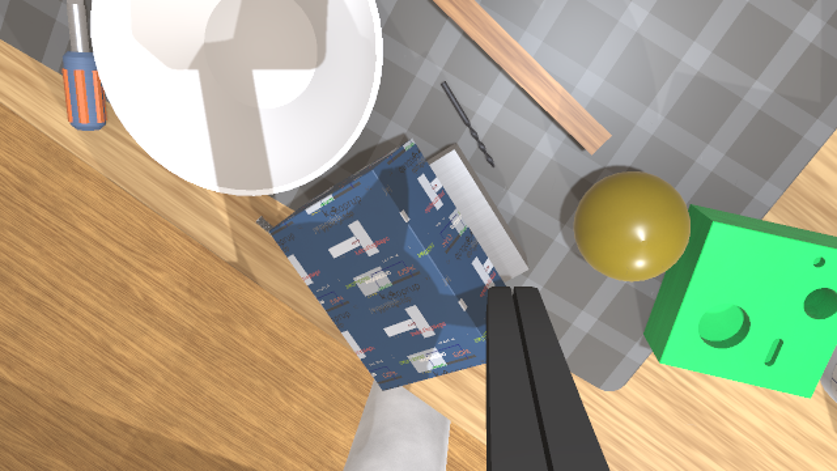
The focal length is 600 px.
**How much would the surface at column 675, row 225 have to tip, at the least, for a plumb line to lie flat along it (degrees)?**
52

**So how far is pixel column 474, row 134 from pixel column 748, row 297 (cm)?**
17.8

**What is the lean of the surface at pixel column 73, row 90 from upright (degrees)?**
84

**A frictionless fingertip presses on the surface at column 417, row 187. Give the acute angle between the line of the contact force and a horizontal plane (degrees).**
22

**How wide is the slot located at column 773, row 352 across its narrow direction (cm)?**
0.6

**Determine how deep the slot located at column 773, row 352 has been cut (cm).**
0.4

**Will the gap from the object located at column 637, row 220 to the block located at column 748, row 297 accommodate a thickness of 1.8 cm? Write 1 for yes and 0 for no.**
0

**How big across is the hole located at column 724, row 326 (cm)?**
2.8

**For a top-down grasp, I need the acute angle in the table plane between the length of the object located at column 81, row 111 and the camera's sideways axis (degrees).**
86

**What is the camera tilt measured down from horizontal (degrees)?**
72

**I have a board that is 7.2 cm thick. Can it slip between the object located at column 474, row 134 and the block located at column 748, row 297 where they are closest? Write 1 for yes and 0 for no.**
1

